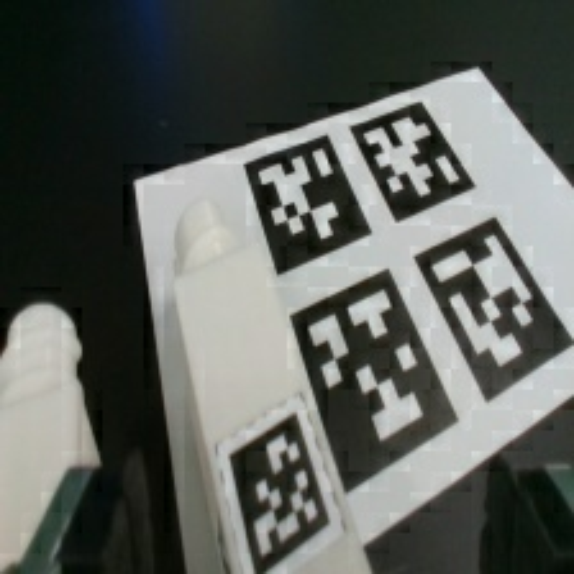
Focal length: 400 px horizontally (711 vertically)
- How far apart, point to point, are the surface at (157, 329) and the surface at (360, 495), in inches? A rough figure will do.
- 3 inches.
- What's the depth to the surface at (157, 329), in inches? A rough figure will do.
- 6 inches.
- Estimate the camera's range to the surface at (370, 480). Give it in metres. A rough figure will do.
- 0.14 metres.
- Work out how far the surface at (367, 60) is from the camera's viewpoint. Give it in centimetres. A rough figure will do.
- 26 centimetres.
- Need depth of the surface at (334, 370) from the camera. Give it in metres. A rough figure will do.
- 0.16 metres.
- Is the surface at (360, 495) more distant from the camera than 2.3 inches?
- Yes.
